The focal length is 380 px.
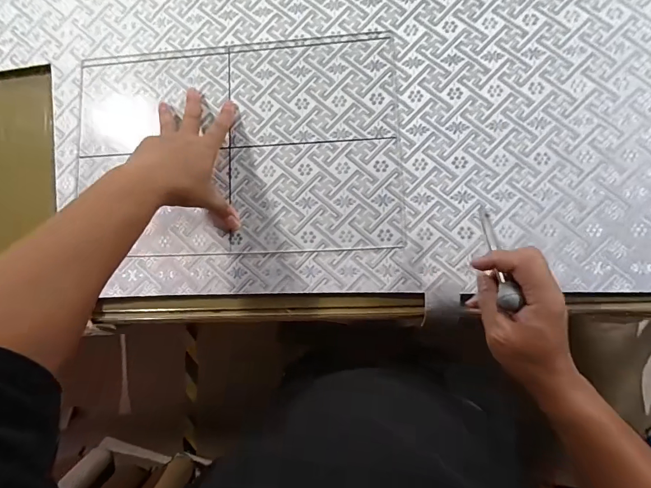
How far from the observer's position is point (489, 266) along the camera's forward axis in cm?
34.4

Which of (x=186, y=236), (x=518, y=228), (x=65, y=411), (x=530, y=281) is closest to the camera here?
(x=530, y=281)

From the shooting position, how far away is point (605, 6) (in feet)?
1.44

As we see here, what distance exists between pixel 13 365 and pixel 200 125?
336 mm

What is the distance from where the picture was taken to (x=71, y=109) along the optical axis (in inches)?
20.31

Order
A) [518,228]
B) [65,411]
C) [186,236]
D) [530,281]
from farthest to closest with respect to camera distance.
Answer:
[65,411] → [186,236] → [518,228] → [530,281]

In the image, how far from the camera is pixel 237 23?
49.6cm

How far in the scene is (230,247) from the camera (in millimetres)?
472

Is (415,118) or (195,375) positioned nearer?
(415,118)

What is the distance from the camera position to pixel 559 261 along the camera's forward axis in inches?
16.90

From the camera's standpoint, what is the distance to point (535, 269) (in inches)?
12.73

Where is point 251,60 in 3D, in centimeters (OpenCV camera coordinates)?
(-9.5, -23.6, 48.7)

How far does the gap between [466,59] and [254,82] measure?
10.32 inches

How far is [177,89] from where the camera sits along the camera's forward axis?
49.8 centimetres

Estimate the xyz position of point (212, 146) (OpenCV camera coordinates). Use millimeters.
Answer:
(-126, -110, 425)

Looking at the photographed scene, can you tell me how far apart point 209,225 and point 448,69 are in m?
0.35

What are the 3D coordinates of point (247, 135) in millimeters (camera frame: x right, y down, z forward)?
(-99, -137, 481)

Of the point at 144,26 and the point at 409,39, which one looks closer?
the point at 409,39

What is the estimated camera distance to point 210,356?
1.40 meters

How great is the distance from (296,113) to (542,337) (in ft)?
1.19

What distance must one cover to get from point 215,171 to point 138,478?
55.71 inches

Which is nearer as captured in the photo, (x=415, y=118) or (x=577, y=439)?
(x=577, y=439)

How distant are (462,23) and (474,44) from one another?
3.0 centimetres
